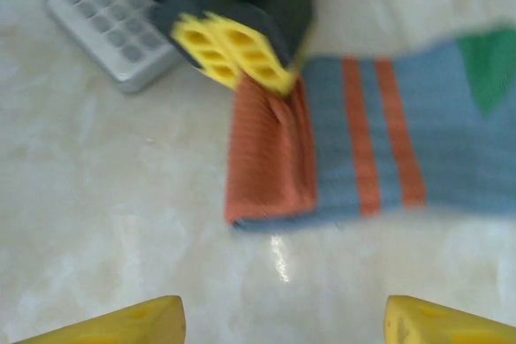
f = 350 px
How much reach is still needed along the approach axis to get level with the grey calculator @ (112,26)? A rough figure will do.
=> ~14 cm
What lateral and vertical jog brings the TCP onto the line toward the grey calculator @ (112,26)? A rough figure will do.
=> left by 9 cm; up by 7 cm
